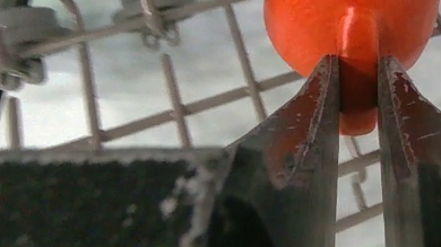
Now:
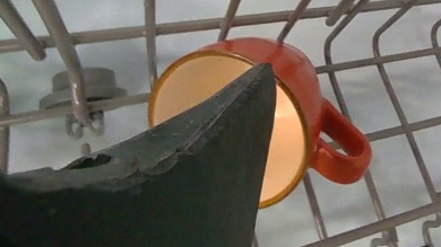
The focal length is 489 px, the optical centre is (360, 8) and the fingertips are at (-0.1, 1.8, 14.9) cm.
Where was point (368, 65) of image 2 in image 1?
out of view
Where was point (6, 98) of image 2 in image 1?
[78, 15]
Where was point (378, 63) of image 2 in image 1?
out of view
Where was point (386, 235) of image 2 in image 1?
out of view
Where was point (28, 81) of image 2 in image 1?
out of view
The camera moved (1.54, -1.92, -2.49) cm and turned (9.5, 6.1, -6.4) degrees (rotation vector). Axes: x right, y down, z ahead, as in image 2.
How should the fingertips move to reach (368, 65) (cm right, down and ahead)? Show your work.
Match in image 1: out of view, so can't triangulate
Depth: about 29.5 cm
Right of the camera = (x - centre x) * depth / focal length = (368 - 360) * 29.5 / 489 = 0.5 cm
Down from the camera = (y - centre y) * depth / focal length = (65 - 8) * 29.5 / 489 = 3.4 cm
From the fingertips = (right, down, depth) - fingertips = (0.5, 3.4, 29.5) - (-0.1, 1.8, 14.9) = (0.6, 1.6, 14.6) cm
Is that point where the fingertips would close? no
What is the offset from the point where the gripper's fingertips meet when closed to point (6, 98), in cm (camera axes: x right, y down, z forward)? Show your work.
Match in image 1: (78, 15)
Lens distortion: small
Without the rotation = (78, 15) rotated by (-9.5, -6.1, 6.4) degrees = (-4, 63)
Disparity in y = 63 - 98 = -35 px
Pixels from centre = 63 - 8 = 55 px
Depth = (focal length * move down - pixels from centre * move ahead) / disparity = (489 * (-1.92) - 55 * (-2.49)) / (-35) = (-938.88 - (-136.95)) / (-35) = -801.93 / (-35) = 22.9 cm
Right of the camera: about -16.9 cm
Down from the camera: about 4.3 cm
From the fingertips = (right, down, depth) - fingertips = (-16.9, 4.3, 22.9) - (-0.1, 1.8, 14.9) = (-16.8, 2.5, 8.0) cm
Is that point where the fingertips would close? no
